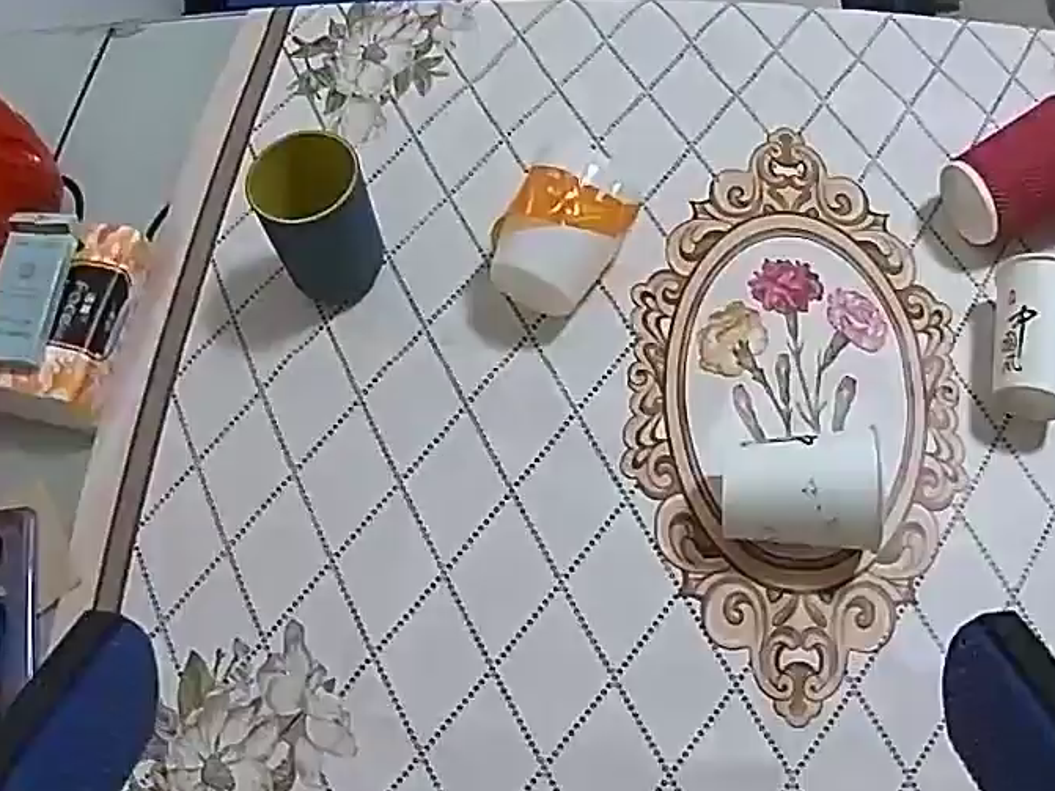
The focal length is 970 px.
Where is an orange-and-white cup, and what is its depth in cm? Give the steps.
Position in the image: (568, 214)
Endpoints: (516, 305), (603, 157)
Size in the image = √((603 - 516)² + (305 - 157)²) = 172 px
Real size ≈ 11.0 cm
Depth = focal length · real size / size in the image = 970 · 11.0 / 172 = 62.0 cm
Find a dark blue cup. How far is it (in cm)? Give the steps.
Position in the image: (305, 180)
Endpoints: (286, 137), (352, 302)
Size in the image = √((352 - 286)² + (302 - 137)²) = 178 px
Real size ≈ 11.9 cm
Depth = focal length · real size / size in the image = 970 · 11.9 / 178 = 64.8 cm
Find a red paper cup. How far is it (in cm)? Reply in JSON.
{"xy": [1049, 165], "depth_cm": 59.8}
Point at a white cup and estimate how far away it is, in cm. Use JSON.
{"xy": [1049, 299], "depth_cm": 55.4}
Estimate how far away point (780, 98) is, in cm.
72.3
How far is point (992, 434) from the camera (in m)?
0.581
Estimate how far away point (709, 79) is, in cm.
73.5
